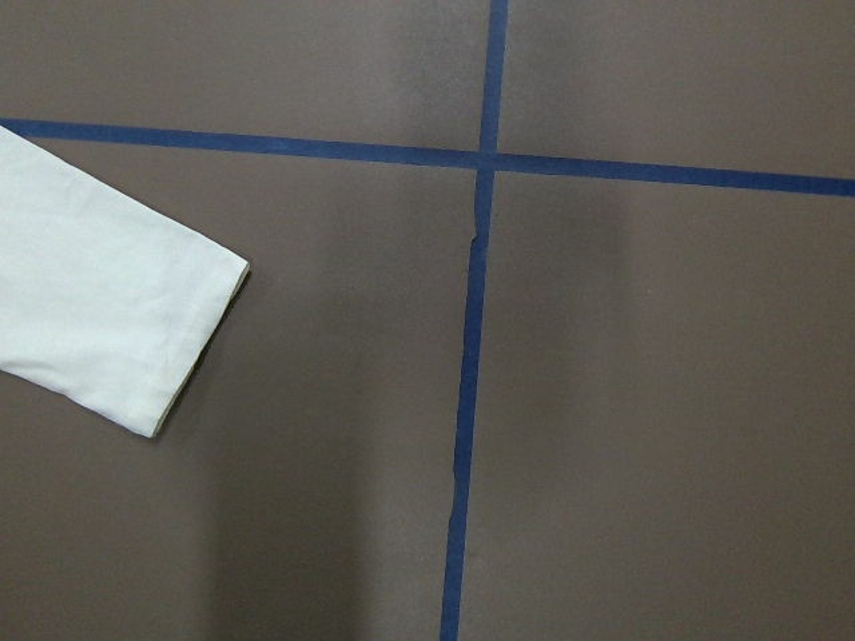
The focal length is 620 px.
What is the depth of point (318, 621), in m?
0.353
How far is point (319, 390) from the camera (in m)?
0.358
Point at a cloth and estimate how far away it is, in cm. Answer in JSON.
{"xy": [114, 293], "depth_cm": 35.9}
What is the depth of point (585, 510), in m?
0.354
